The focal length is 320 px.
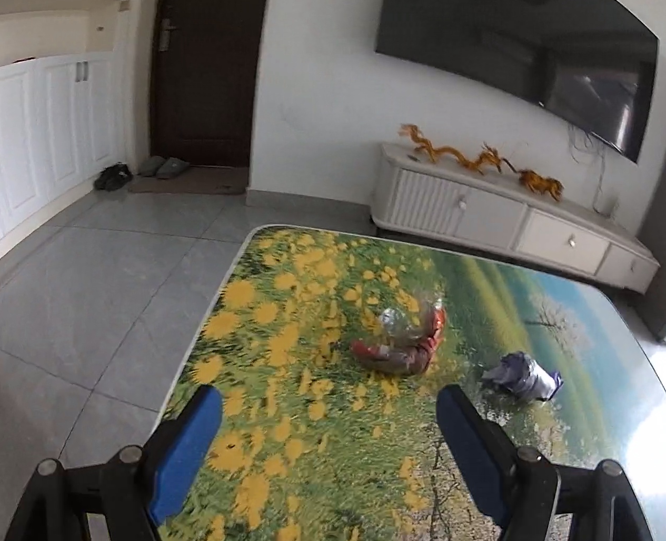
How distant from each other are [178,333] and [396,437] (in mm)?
803

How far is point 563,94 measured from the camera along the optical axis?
1.077 meters

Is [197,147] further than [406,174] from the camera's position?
Yes

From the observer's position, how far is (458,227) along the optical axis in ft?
4.137

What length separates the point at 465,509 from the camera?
14.8cm

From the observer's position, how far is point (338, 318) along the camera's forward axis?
0.285m

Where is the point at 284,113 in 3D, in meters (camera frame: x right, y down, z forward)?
(-0.219, -0.719, 1.345)

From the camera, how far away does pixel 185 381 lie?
0.671 ft

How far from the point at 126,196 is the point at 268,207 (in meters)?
0.900

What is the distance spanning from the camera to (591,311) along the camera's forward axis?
36.5 cm

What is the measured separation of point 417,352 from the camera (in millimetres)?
231

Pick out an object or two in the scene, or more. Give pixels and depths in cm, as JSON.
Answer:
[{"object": "crumpled red wrapper", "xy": [400, 348], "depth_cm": 23.9}, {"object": "purple wrapper", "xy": [524, 373], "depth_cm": 21.4}]

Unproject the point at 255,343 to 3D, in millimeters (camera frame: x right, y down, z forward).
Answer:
(-62, 57, 247)

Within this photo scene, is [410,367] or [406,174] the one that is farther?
[406,174]

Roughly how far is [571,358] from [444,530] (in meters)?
0.251

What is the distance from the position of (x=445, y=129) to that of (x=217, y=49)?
1504 mm

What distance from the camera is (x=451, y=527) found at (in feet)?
0.452

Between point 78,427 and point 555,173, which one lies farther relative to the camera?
point 555,173
